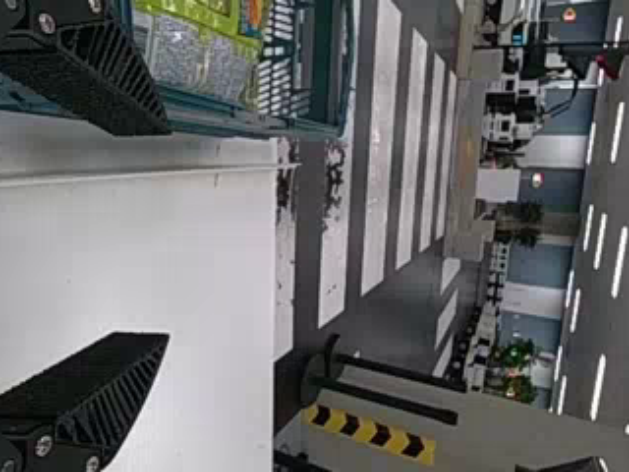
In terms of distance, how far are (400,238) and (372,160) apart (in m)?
1.194

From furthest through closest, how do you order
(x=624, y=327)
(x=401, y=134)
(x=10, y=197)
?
(x=624, y=327) → (x=401, y=134) → (x=10, y=197)

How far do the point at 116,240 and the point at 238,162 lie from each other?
0.203 metres

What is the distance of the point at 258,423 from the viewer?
0.686 m

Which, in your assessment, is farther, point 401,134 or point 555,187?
point 555,187

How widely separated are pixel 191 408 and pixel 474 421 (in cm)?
258.1

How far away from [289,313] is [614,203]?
28.614ft

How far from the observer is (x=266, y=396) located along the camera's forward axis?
0.701 meters

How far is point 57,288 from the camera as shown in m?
0.366

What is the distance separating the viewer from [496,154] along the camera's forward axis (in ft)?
31.644

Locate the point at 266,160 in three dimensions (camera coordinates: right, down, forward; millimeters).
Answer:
(-69, -109, 613)

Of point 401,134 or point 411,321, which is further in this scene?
point 411,321

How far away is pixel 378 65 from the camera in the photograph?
122.27 inches

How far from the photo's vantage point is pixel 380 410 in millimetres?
2685

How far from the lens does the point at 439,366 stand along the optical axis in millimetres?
7663

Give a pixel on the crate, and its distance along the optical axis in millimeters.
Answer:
[225, 118], 313 millimeters

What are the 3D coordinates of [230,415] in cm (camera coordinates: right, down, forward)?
(-12.1, 26.1, 61.7)

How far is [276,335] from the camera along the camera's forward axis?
7.290 ft
